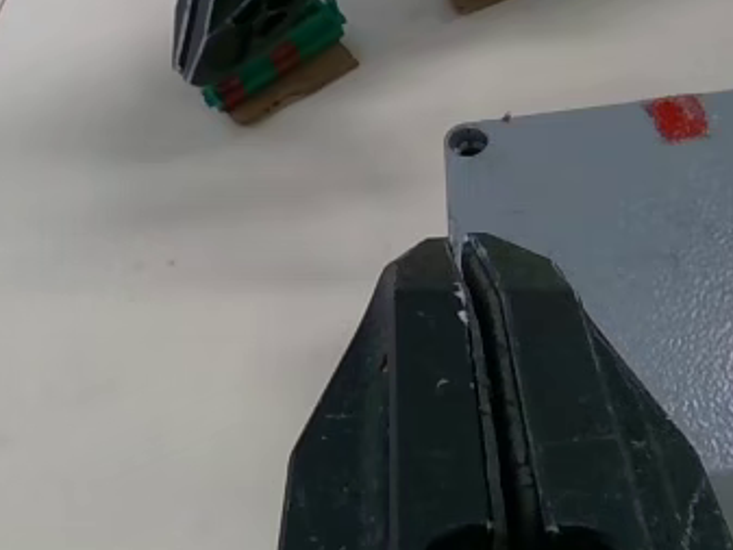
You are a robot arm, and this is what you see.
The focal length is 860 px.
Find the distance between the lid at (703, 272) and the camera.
132 mm or so.
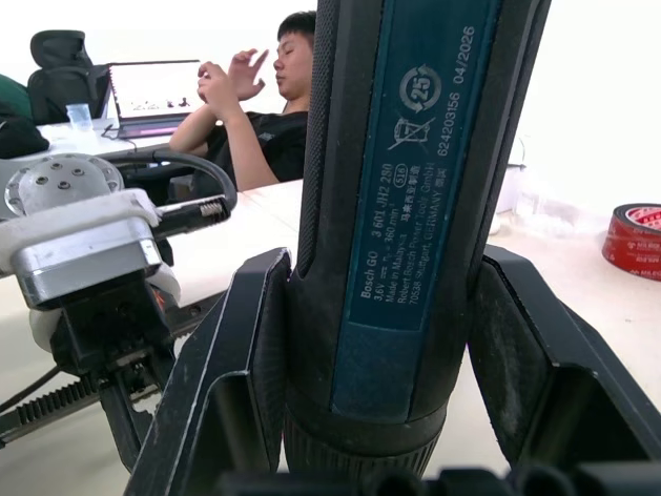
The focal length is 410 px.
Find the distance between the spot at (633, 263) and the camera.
460 mm or so.
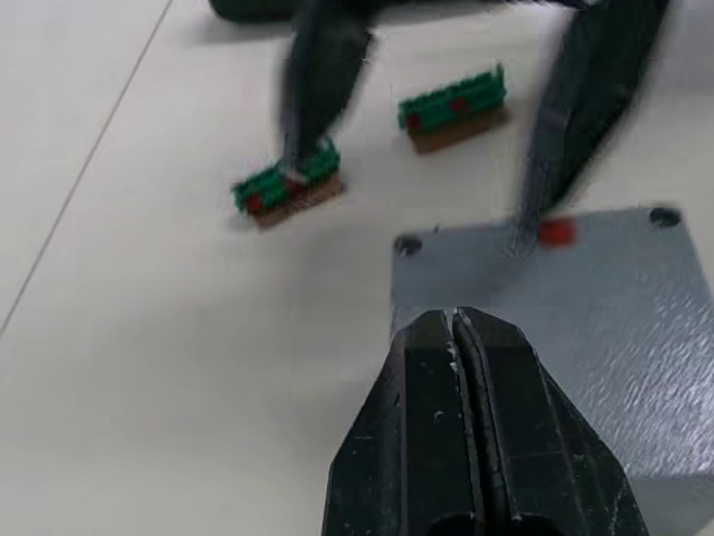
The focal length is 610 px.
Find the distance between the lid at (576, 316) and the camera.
137 mm or so.
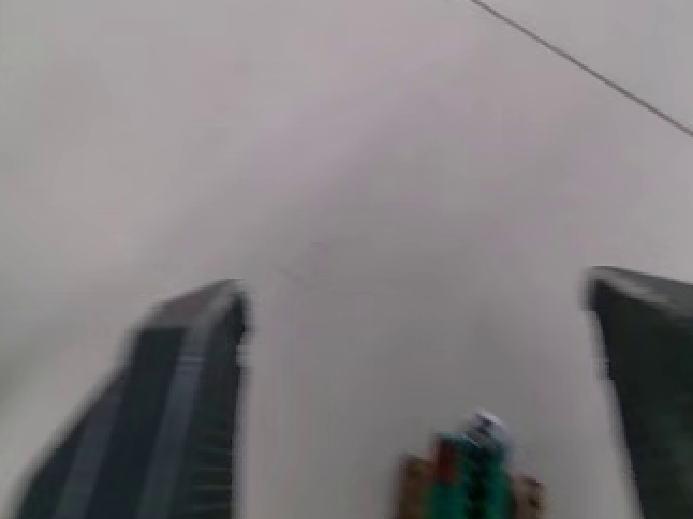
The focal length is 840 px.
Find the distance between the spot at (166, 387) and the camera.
73 mm or so.
